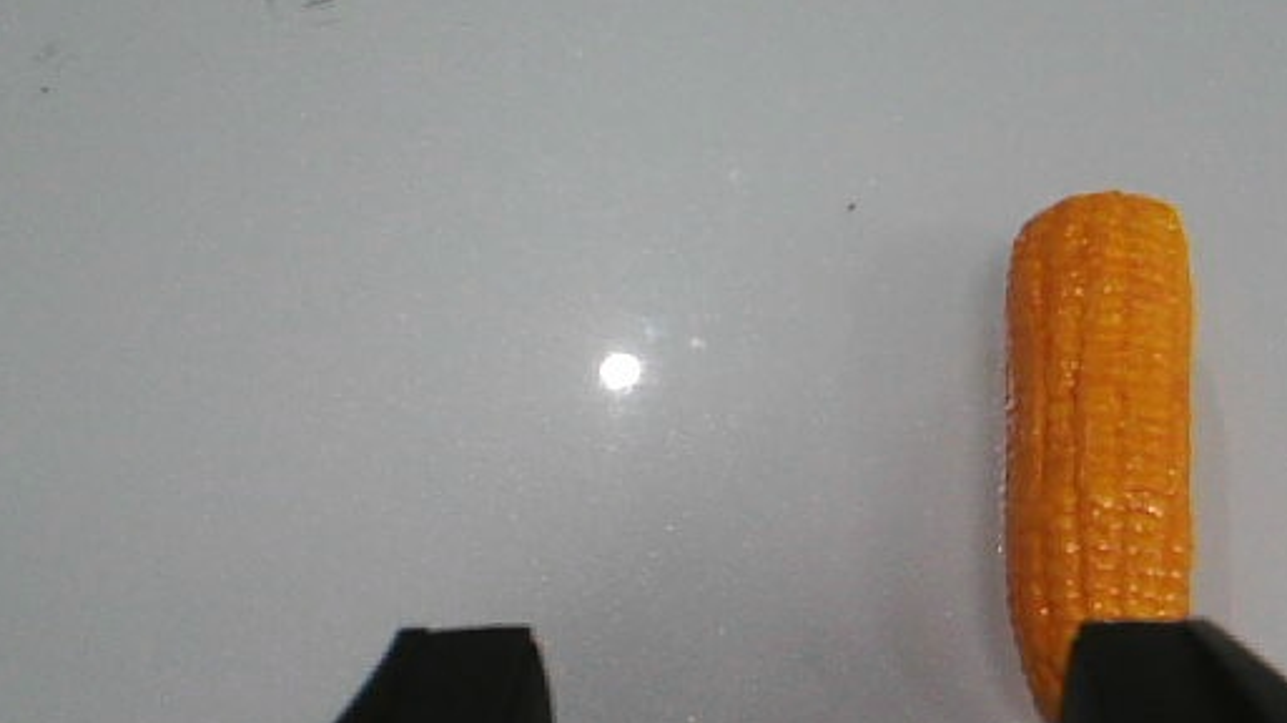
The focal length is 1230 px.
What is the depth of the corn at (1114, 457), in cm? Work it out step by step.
Real size ≈ 4.1 cm
Edges: (1004, 456), (1192, 458)
Size in the image = √((1192 - 1004)² + (458 - 456)²) = 188 px
Distance = focal length × real size / size in the image = 1230 × 4.1 / 188 = 26.8 cm
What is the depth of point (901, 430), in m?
0.32
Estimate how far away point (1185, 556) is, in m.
0.27
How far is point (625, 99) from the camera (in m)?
0.39
